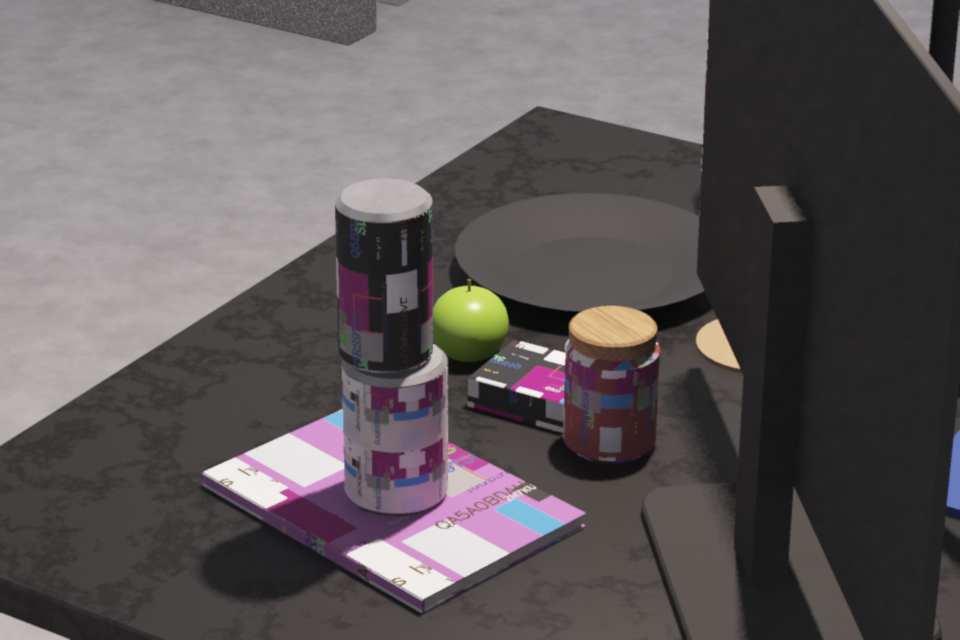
Compute the depth of the can located at (396,437) in camera coordinates. Round it. Write numbers in words.

One hundred seventy-six centimetres

Range to the spot at (713,611)? Round it. Write numbers in words.

One hundred sixty-nine centimetres

Say the depth of the box located at (521,385). Round it. Write numbers in words.

One hundred ninety-four centimetres

What's the camera's distance to the book located at (395,548)? Round it. Write numbers in words.

One hundred seventy-six centimetres

